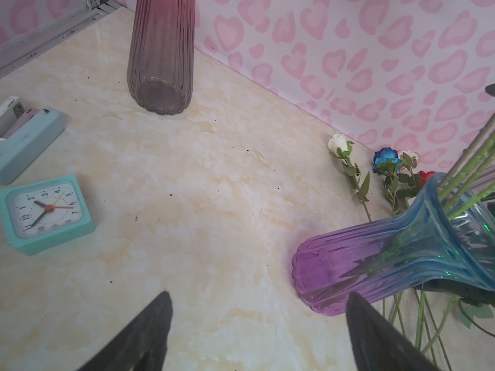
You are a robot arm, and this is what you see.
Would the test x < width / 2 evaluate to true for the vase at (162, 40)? yes
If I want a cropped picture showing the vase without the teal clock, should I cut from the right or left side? left
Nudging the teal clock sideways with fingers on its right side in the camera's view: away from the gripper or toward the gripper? away from the gripper
